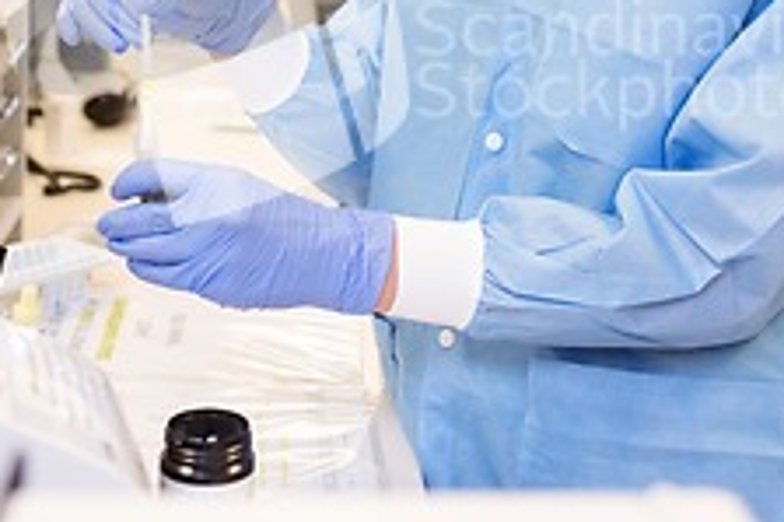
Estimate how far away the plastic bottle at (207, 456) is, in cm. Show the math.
Endpoints: (159, 457), (255, 457)
Actual span ≈ 5.8 cm
Span in pixels = 255 - 159 = 96 px
Focal length ≈ 1810 px
Depth = focal length × actual span / span in pixels = 1810 × 5.8 / 96 = 109.4 cm
